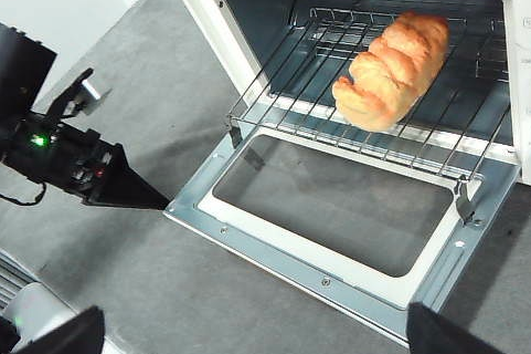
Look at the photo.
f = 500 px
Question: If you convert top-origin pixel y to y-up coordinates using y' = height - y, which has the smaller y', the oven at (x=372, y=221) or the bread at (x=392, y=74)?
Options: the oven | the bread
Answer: the oven

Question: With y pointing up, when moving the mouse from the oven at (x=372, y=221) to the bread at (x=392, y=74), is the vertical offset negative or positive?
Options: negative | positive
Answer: positive

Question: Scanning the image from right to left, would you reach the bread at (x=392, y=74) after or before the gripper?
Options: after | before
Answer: before

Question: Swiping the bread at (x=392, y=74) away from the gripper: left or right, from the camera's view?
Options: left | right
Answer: right

